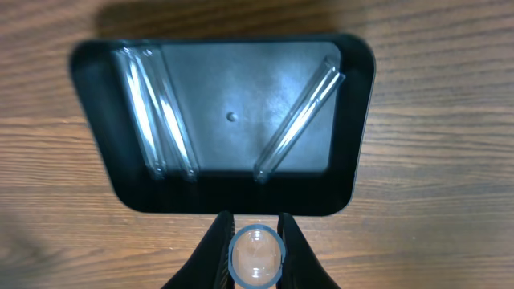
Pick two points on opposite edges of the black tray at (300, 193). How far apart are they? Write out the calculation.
Actual size: about 18.0 cm
Edges: (92, 130), (363, 124)
Size in pixels = sqrt((363 - 92)^2 + (130 - 124)^2) = 271 px
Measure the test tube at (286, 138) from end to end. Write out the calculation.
Actual size: about 11.5 cm
Edges: (257, 181), (336, 65)
Size in pixels = sqrt((336 - 257)^2 + (181 - 65)^2) = 140 px
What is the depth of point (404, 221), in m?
0.254
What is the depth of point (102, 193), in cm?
25.9
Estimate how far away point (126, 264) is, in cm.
31.1
